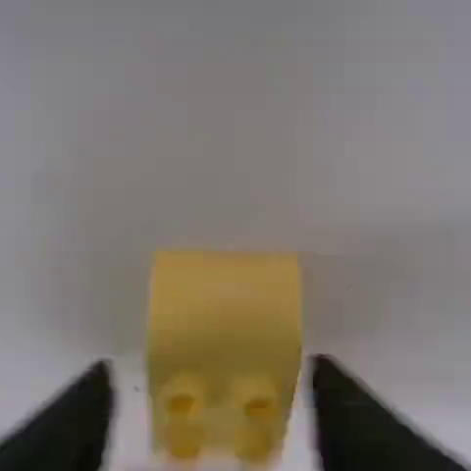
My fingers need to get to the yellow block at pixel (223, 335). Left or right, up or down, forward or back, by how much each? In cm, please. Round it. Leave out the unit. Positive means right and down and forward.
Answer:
[+0, -2, -1]
